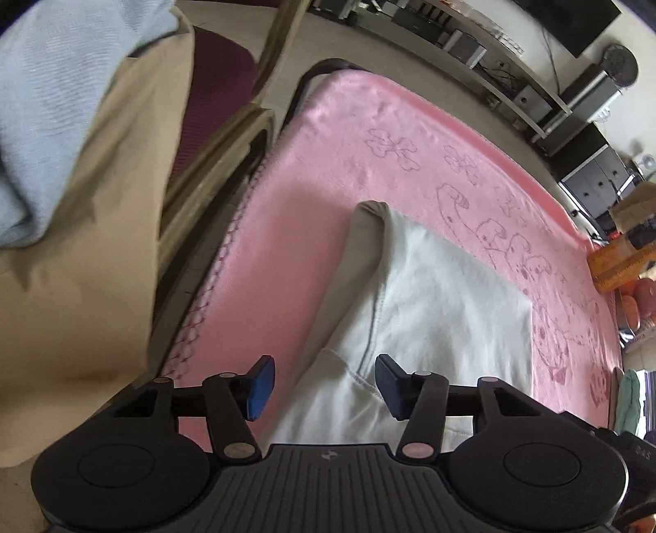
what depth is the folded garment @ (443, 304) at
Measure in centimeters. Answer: 20.9
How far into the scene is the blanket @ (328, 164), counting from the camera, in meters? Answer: 0.247
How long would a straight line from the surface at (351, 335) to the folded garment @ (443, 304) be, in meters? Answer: 0.078
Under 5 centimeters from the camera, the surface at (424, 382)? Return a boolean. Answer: false
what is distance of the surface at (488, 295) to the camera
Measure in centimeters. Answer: 23.9
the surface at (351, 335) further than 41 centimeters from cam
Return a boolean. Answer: false
